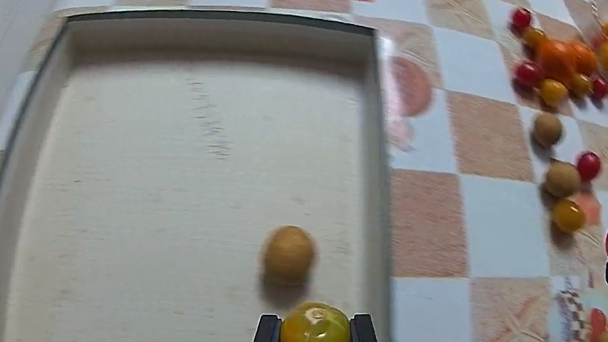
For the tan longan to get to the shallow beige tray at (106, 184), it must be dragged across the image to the left.
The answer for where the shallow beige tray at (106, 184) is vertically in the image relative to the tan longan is up.
